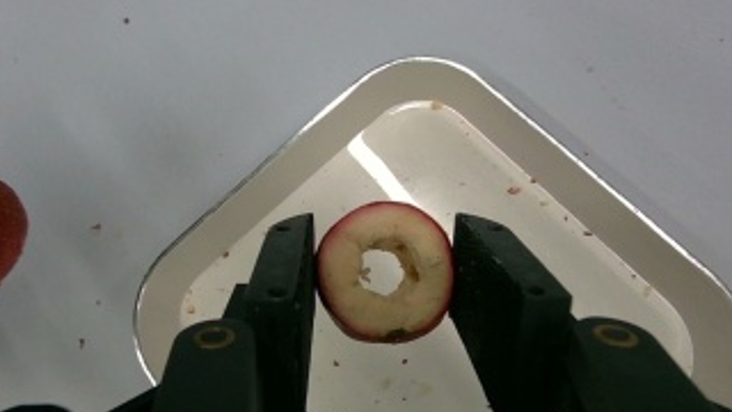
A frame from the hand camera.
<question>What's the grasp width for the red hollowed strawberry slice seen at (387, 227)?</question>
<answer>22 mm</answer>
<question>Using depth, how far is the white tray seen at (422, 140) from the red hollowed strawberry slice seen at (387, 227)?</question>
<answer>108 mm</answer>
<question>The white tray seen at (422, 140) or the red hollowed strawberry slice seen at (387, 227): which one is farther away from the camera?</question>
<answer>the white tray</answer>
